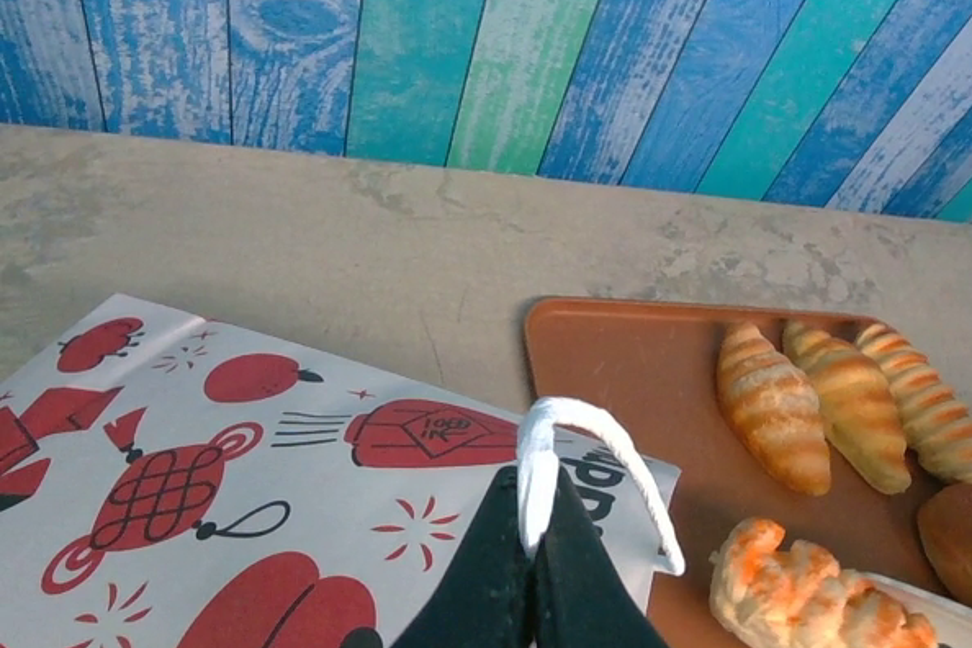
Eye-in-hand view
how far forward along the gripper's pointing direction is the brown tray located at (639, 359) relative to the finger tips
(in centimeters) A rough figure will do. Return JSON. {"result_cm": 34}
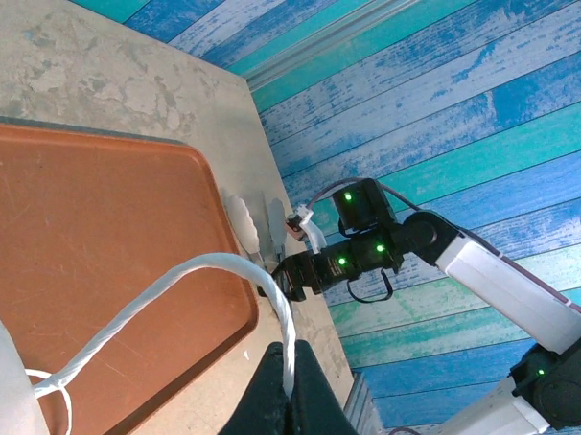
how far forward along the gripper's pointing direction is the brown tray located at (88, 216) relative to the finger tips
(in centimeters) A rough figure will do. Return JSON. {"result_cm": 24}
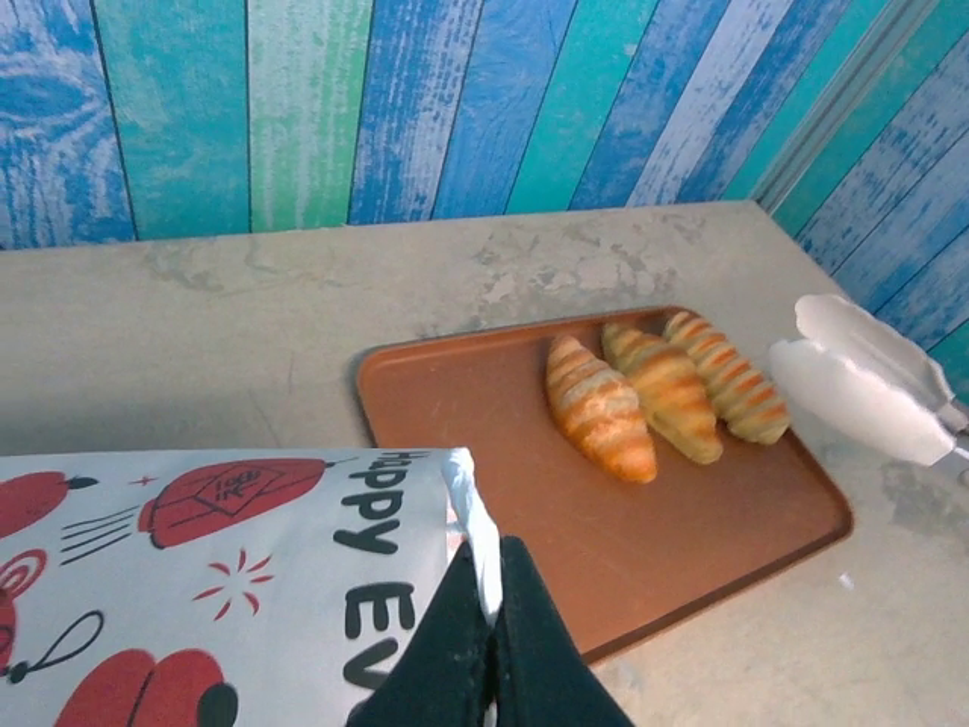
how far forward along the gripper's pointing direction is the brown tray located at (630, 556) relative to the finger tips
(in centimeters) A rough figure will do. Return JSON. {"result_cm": 25}
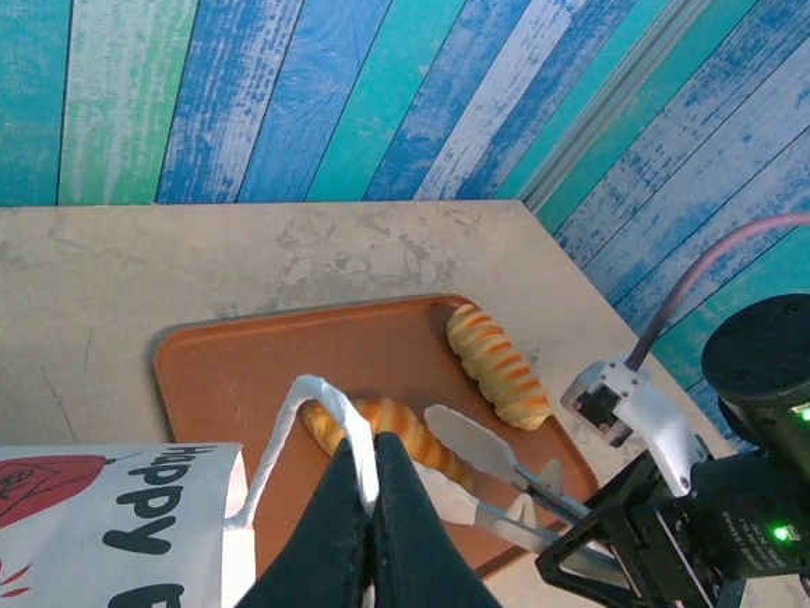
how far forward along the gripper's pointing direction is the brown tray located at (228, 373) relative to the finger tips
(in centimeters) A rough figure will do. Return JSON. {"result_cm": 30}
